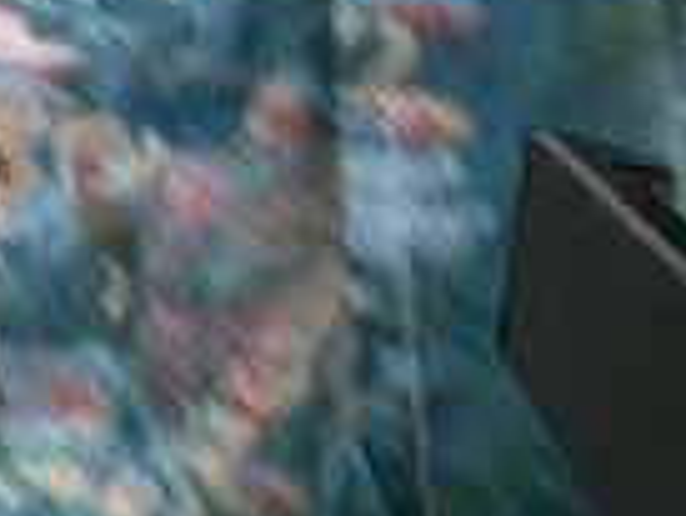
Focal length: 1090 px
Relative to the camera, the spot at pixel (593, 232) sits at a depth of 10.0 cm.
The vector from the spot at pixel (593, 232) to the spot at pixel (207, 232) has a length of 11.9 cm.
From the lens, the spot at pixel (287, 313) is about 20.3 cm away.
distance from the spot at pixel (222, 328) to the spot at pixel (257, 258) is roughly 1.8 cm
From the viewpoint of this photo, the spot at pixel (207, 232) is 21.0 cm away.
Measured from the camera, the spot at pixel (327, 418) is 19.1 cm away.
Measured from the camera, the spot at pixel (222, 328) is 19.8 cm away.
The distance from the spot at pixel (112, 323) to the spot at pixel (287, 313) is 3.3 cm.
